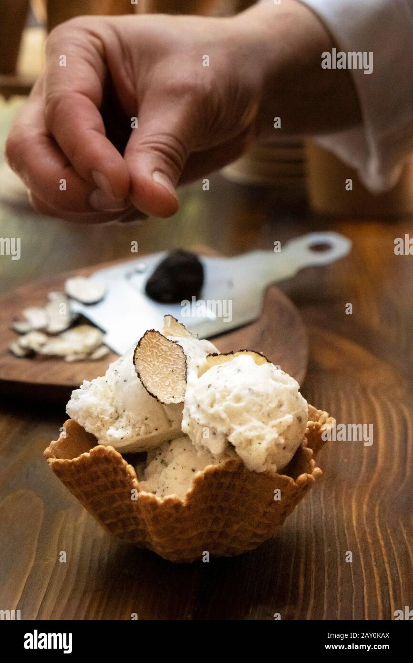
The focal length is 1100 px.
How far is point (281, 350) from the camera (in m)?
0.635
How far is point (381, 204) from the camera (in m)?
0.882
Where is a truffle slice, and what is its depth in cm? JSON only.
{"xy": [161, 367], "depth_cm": 45.3}
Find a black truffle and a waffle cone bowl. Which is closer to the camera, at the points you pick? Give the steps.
Black truffle: pixel (176, 278), depth ≈ 67.0 cm
Waffle cone bowl: pixel (205, 505), depth ≈ 43.7 cm
Compare the depths: 43.7 < 67.0
Answer: waffle cone bowl
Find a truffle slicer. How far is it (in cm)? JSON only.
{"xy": [216, 295], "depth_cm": 68.6}
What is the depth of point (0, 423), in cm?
58.7
